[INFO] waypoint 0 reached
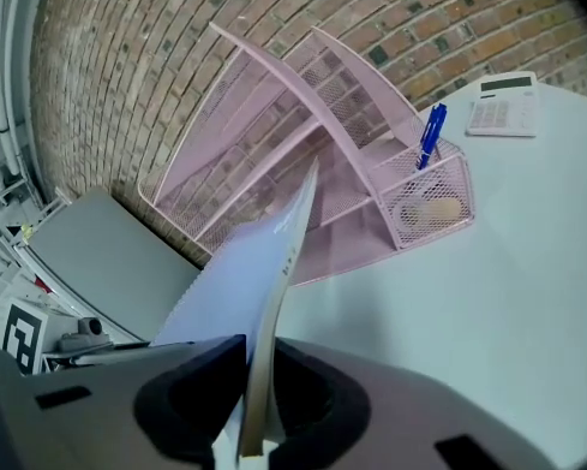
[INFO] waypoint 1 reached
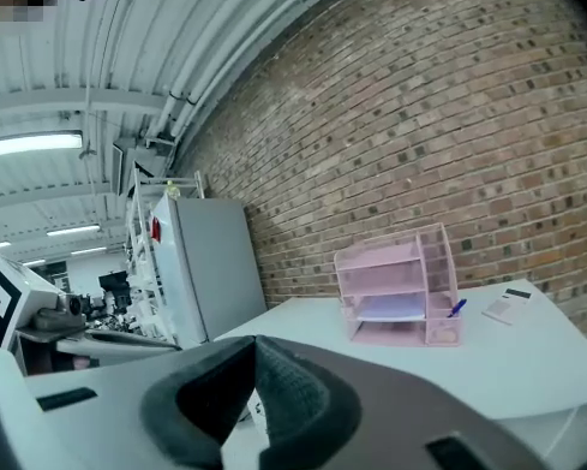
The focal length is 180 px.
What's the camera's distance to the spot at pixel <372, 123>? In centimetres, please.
~77.5 centimeters
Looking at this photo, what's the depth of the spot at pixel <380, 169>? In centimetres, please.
~79.2 centimeters
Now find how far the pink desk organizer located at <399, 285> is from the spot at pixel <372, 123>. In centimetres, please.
~71.5 centimeters
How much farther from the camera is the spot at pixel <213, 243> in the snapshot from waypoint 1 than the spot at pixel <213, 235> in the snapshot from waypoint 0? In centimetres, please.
73.3 centimeters
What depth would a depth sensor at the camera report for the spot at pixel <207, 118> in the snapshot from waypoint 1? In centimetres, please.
~151.4 centimeters
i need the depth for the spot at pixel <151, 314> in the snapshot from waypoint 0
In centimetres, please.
~62.8 centimeters
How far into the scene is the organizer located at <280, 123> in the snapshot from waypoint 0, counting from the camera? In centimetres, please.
~48.4 centimeters
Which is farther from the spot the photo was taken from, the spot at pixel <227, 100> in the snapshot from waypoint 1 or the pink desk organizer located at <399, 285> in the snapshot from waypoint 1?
the spot at pixel <227, 100> in the snapshot from waypoint 1
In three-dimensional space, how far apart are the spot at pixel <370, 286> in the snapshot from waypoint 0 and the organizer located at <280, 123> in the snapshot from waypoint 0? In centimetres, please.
~48.8 centimeters
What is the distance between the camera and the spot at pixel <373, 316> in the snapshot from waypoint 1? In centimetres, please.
~47.8 centimeters
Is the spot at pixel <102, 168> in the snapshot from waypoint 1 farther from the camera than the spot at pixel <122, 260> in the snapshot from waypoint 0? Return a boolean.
true
